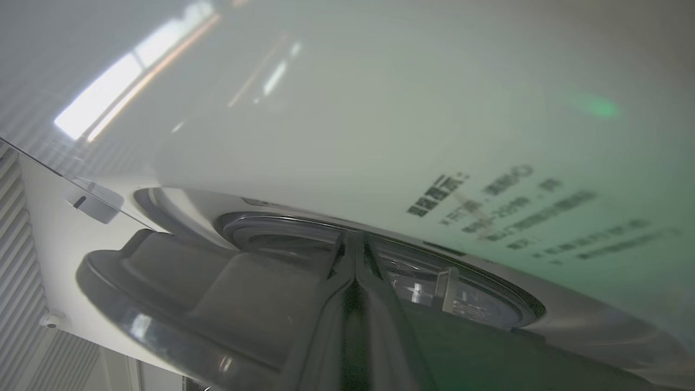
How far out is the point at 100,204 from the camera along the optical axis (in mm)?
258
